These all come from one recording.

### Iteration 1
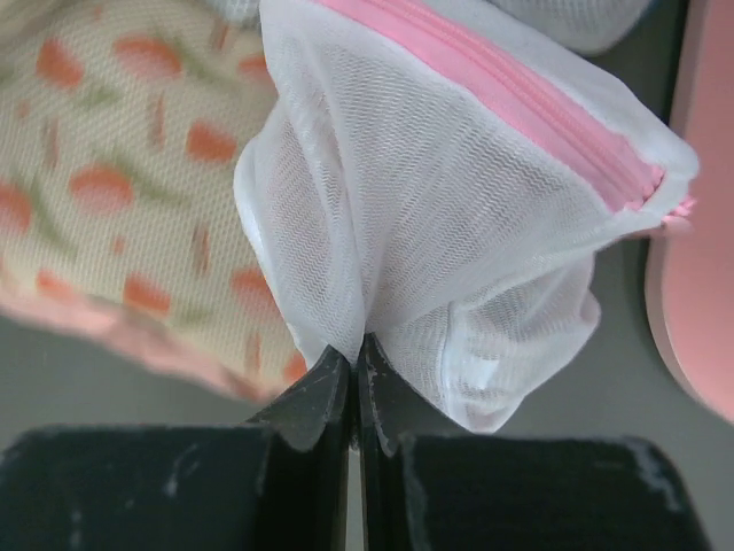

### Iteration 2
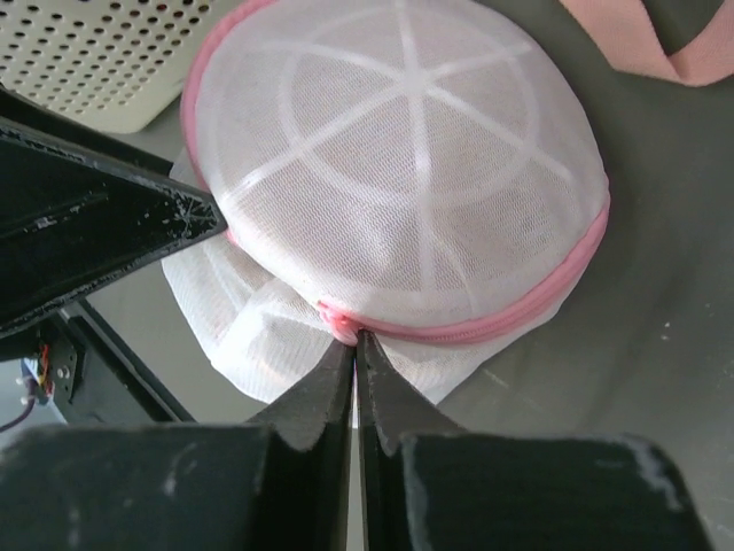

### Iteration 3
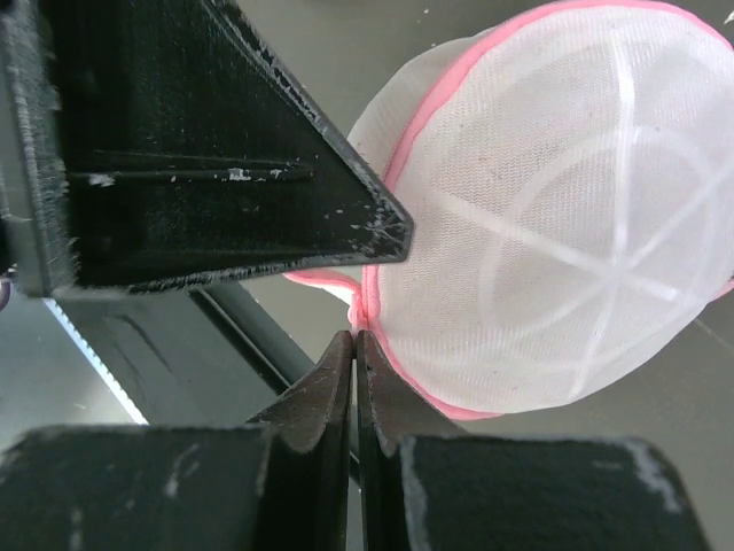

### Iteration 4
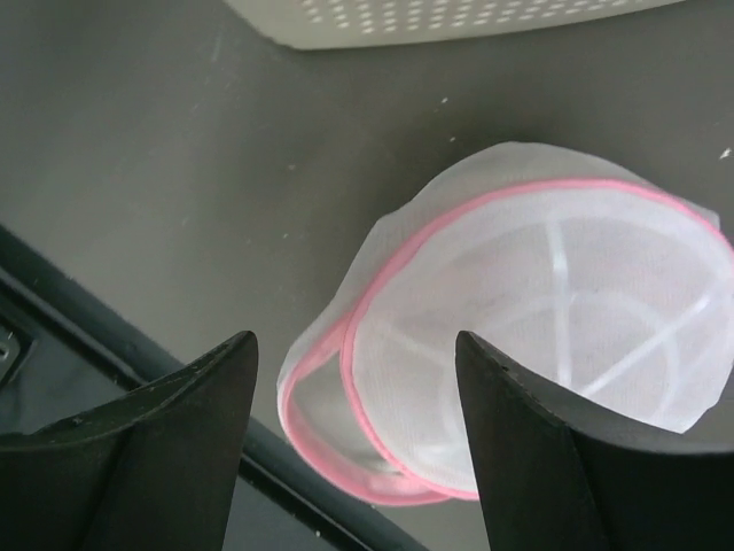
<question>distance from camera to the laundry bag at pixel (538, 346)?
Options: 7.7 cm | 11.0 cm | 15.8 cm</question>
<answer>15.8 cm</answer>
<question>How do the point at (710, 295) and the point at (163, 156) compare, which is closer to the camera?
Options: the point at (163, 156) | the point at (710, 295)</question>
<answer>the point at (710, 295)</answer>
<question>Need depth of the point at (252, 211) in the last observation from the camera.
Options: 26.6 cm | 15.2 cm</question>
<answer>26.6 cm</answer>
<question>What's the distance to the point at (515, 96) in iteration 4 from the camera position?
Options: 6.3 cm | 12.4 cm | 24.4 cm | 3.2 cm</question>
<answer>24.4 cm</answer>
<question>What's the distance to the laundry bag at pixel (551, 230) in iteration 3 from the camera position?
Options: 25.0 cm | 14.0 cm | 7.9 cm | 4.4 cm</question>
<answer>14.0 cm</answer>
